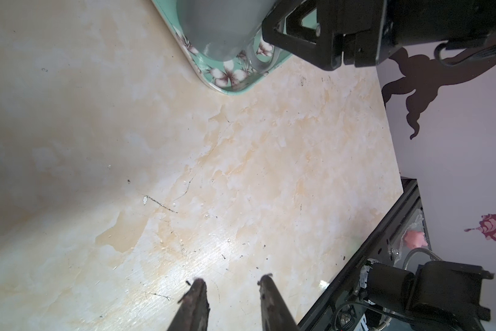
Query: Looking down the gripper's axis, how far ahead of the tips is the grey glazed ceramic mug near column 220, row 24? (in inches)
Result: ~6.2 in
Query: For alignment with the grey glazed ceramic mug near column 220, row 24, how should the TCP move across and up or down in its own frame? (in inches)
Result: left: 0.3 in / up: 4.6 in
